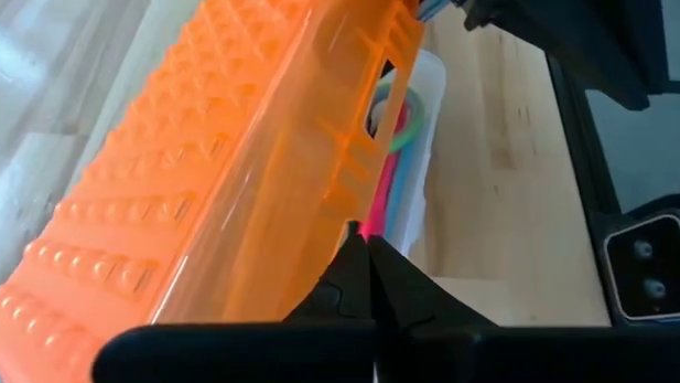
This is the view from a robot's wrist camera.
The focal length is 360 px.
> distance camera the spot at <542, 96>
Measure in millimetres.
257 mm.
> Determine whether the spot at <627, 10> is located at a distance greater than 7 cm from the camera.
Yes.
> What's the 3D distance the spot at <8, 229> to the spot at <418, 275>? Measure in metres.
Approximately 0.250 m.
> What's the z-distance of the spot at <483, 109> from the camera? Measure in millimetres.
Around 252 mm.
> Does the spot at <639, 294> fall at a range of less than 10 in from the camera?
Yes.
